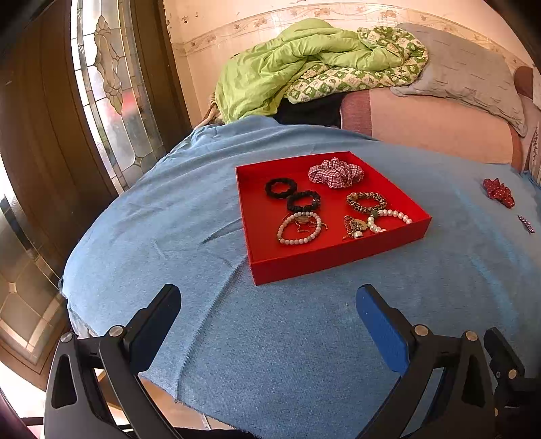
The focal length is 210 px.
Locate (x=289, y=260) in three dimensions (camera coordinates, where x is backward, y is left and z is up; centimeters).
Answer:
(-19.6, -1.9, -3.3)

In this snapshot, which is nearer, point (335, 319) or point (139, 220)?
point (335, 319)

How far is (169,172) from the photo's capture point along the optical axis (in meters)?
0.460

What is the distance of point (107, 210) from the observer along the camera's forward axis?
388 mm

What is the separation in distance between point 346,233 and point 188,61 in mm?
1293

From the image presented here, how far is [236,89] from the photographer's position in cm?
64.4

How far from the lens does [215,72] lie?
0.894m

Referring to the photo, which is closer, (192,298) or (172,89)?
(192,298)

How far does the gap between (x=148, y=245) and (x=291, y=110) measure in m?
0.648

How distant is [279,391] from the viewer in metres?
0.126

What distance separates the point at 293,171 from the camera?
0.391 metres

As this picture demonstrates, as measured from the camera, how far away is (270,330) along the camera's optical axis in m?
0.170

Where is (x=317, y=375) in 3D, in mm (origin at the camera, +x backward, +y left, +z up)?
(-132, -39, -121)

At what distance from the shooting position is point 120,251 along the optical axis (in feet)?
0.903

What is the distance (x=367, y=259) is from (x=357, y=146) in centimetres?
40.5

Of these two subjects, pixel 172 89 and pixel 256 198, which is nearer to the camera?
pixel 256 198

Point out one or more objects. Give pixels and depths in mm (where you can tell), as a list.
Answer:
- pearl bracelet (299, 228)
- white bead bracelet (389, 218)
- red dotted scrunchie (499, 192)
- stained-glass door (112, 84)
- plaid scrunchie (335, 172): 321 mm
- blue cloth (304, 338): 160 mm

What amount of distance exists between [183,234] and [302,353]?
230mm
